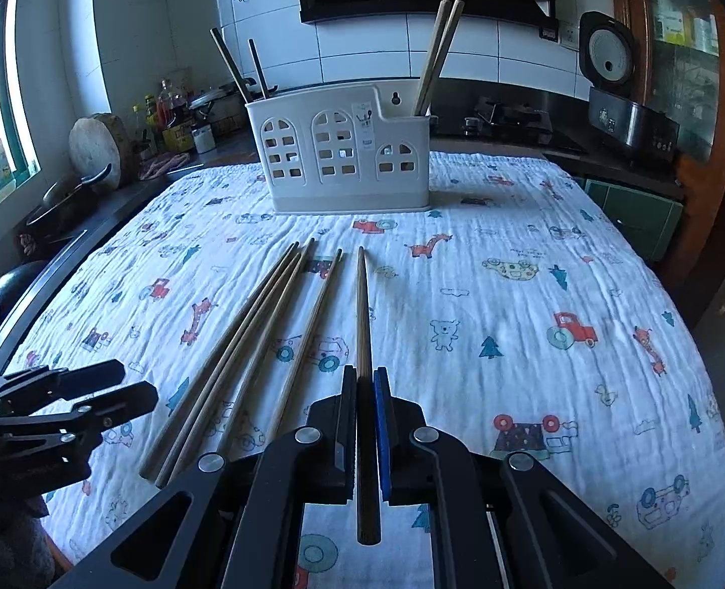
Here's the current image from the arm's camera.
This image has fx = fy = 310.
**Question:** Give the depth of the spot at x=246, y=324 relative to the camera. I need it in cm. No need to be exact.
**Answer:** 22cm

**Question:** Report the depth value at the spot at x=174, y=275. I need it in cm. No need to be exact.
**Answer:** 29cm

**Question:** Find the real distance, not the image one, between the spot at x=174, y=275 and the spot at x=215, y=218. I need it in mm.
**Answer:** 127mm

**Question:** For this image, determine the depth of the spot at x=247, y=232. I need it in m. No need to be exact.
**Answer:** 0.34m

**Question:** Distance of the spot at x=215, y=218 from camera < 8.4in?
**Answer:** No

